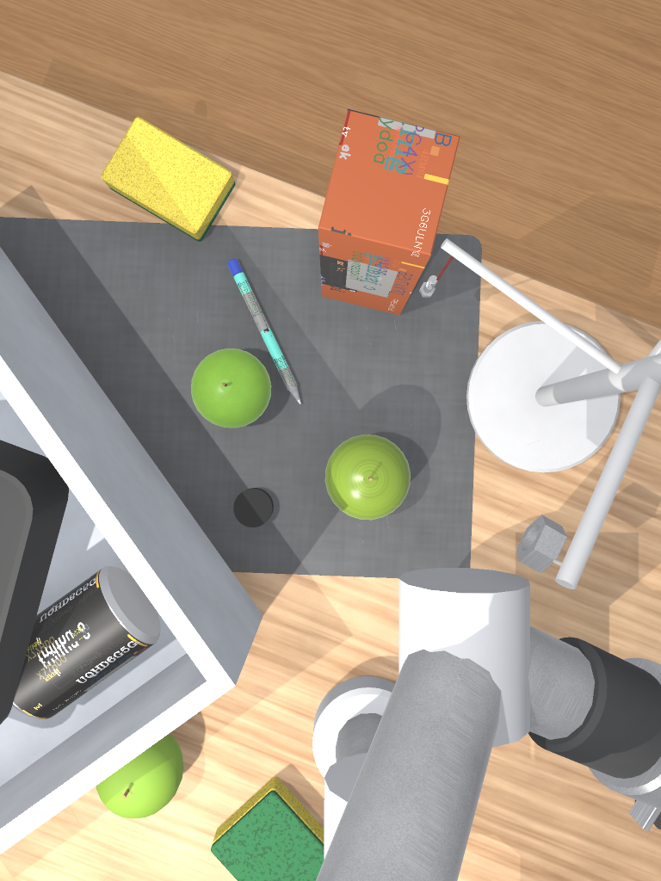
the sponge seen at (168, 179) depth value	55.8cm
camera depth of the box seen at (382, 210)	39.9cm
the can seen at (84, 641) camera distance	50.3cm
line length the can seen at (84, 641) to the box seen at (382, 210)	37.5cm
